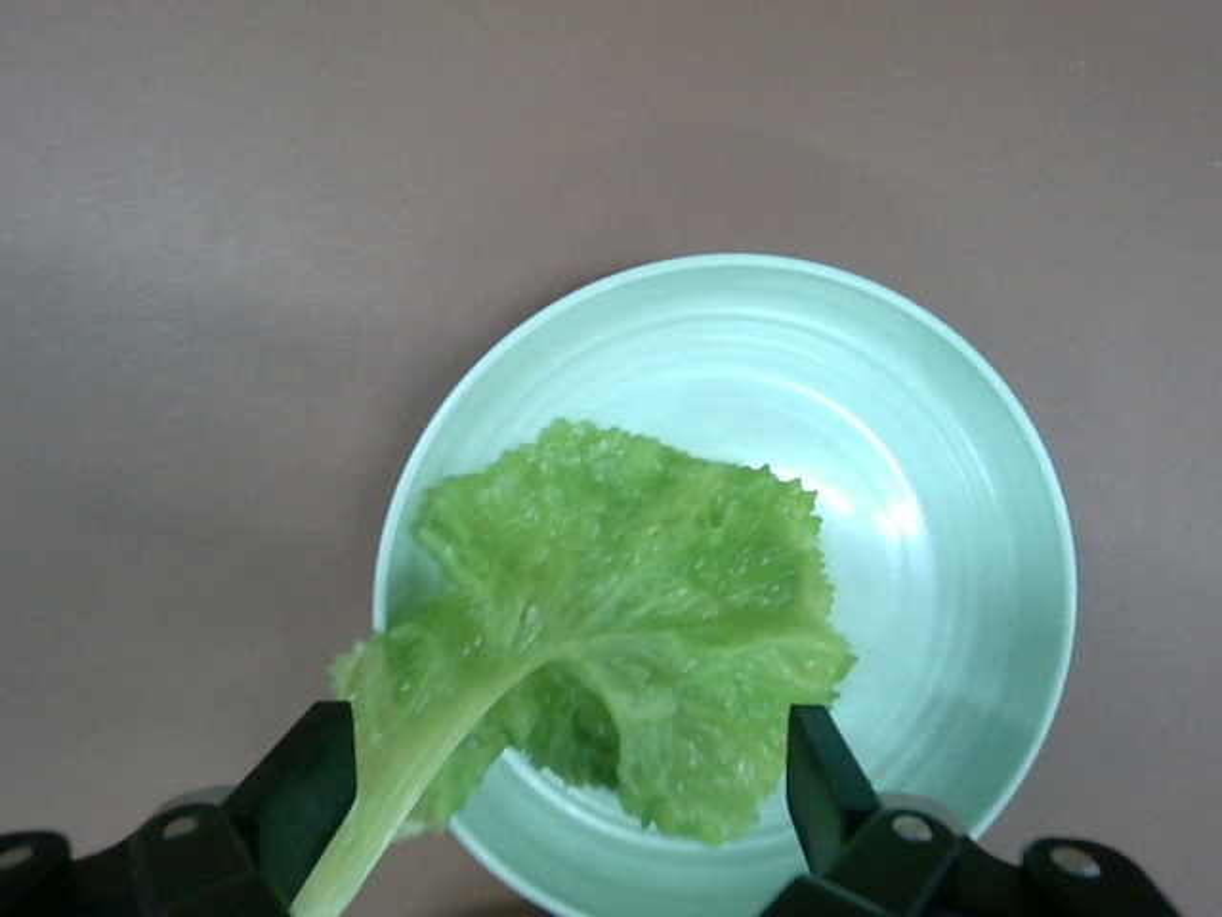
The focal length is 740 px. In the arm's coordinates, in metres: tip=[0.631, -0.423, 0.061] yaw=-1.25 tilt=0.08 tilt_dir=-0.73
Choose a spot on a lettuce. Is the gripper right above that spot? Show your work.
Lettuce: pixel (625, 629)
Going straight down, the gripper lands at: (569, 679)
Error right in the picture ≈ 0.016 m
Error up in the picture ≈ 0.014 m
Picture right, in the arm's axes = (cos(yaw), sin(yaw)) = (cos(-1.25), sin(-1.25)) = (0.315, -0.949)
Picture up, in the arm's axes = (-sin(yaw), cos(yaw)) = (0.949, 0.315)
Move = error right × picture right + error up × picture up = 0.016 × (0.315, -0.949) + 0.014 × (0.949, 0.315) = (0.018, -0.011) m
Target = tip + move = (0.631, -0.423) + (0.018, -0.011) = (0.649, -0.434) m
Distance to move = √(0.018² + (-0.011)²) = 0.021 m
Lined up (within 0.02 m)? 0.021 ≥ 0.02, so no
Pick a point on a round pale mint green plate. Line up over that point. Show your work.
Round pale mint green plate: pixel (787, 363)
Going straight down, the gripper lands at: (569, 679)
Error right in the picture ≈ 0.066 m
Error up in the picture ≈ 0.089 m
Picture right, in the arm's axes = (cos(yaw), sin(yaw)) = (cos(-1.25), sin(-1.25)) = (0.315, -0.949)
Picture up, in the arm's axes = (-sin(yaw), cos(yaw)) = (0.949, 0.315)
Move = error right × picture right + error up × picture up = 0.066 × (0.315, -0.949) + 0.089 × (0.949, 0.315) = (0.105, -0.035) m
Target = tip + move = (0.631, -0.423) + (0.105, -0.035) = (0.736, -0.458) m
Distance to move = √(0.105² + (-0.035)²) = 0.111 m
Lined up before the move (within 0.02 m)? 0.111 ≥ 0.02, so no
